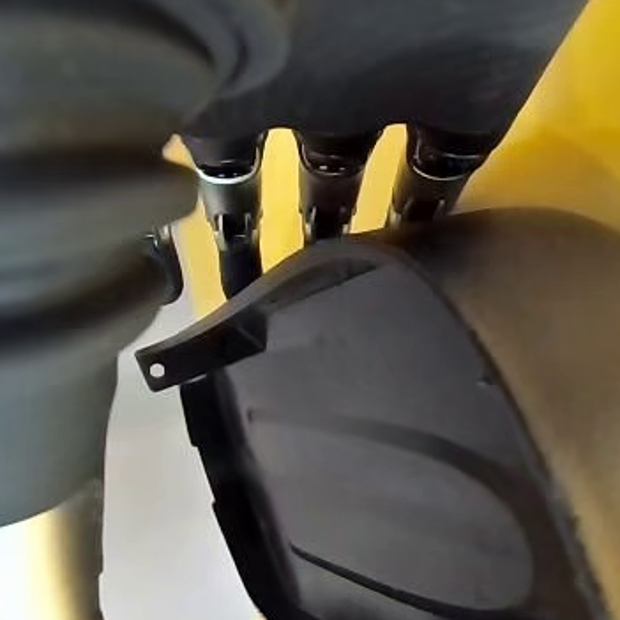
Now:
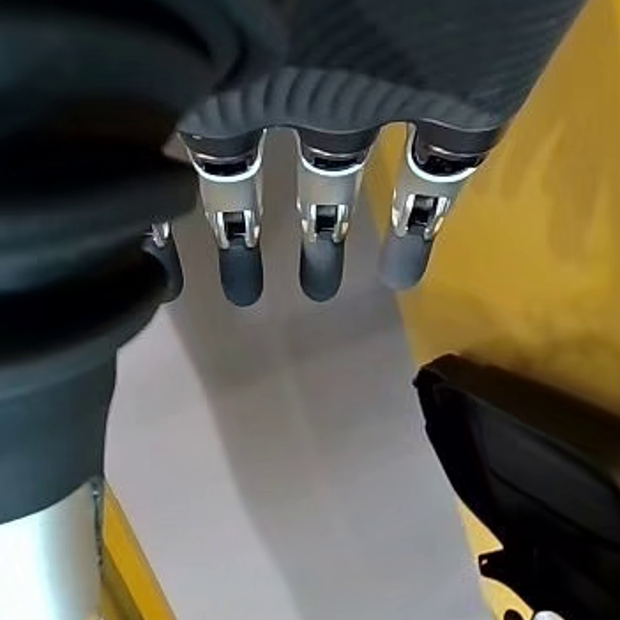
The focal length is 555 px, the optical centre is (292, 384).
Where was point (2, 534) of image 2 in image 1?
on the gripper
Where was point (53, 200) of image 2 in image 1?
on the gripper
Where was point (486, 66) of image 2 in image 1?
on the gripper
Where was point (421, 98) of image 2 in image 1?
on the gripper
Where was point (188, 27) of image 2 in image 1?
on the gripper
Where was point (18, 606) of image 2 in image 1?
on the gripper
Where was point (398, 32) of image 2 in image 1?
on the gripper
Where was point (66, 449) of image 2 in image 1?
on the gripper
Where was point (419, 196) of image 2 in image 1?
on the gripper
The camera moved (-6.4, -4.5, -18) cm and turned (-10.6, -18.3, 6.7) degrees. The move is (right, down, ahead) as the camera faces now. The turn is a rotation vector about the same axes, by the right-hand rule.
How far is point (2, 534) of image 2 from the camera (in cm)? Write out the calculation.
In image 1: it moves with the camera, so can't triangulate
Depth by eye: about 6.6 cm
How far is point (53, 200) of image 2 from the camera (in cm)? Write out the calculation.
In image 1: it moves with the camera, so can't triangulate
Depth by eye: about 4.9 cm
